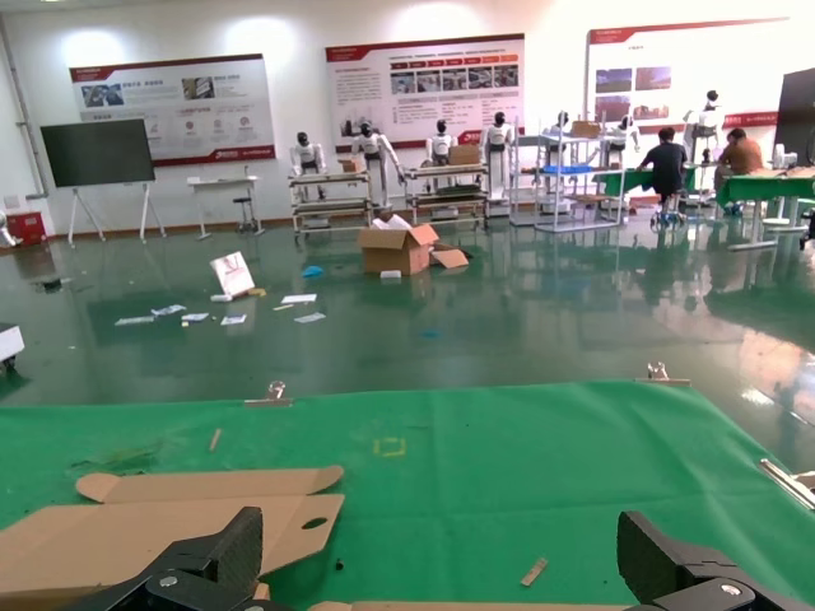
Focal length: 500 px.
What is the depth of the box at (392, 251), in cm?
430.8
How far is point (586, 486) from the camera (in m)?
0.531
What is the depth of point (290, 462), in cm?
60.7
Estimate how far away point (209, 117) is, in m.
6.453
